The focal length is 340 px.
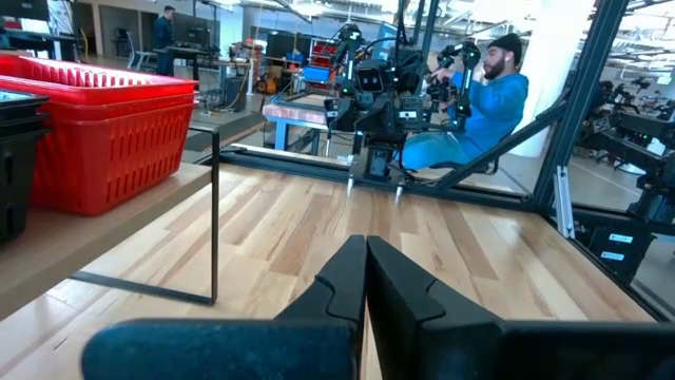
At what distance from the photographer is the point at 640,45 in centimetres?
337.1

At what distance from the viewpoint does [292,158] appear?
33.56 inches

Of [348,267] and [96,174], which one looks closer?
[348,267]

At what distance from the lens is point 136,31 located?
3.891 meters

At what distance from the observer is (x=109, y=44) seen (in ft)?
12.989

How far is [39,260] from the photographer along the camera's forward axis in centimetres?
15.0

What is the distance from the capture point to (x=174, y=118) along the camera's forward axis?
0.777ft

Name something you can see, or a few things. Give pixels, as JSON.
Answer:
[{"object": "person", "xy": [485, 95]}]

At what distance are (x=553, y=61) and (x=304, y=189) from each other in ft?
12.326

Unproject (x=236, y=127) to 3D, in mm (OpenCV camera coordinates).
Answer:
(-1259, -803, 4160)

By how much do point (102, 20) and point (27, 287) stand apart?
4.972 metres

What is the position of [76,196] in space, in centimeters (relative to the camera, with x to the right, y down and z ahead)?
(-14.1, 0.2, 18.0)

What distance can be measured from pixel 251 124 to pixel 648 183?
4.015m

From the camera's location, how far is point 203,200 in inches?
23.36

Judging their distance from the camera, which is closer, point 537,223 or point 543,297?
point 543,297

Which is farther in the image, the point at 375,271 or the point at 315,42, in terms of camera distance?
the point at 315,42

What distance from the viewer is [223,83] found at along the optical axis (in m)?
4.113

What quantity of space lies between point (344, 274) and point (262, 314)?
30.7 cm
